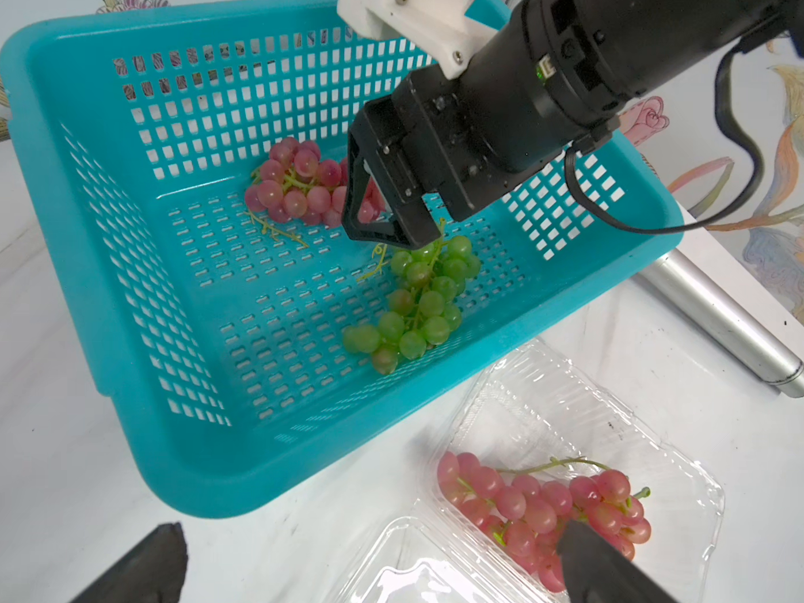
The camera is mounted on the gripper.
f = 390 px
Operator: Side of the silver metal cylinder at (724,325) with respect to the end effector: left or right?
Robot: right
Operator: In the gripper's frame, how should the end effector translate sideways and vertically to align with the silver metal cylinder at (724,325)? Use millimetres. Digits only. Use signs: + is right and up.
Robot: (317, -69)
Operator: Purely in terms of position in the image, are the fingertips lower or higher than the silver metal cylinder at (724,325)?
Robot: lower
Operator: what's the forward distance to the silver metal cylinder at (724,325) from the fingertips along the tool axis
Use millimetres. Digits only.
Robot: 251
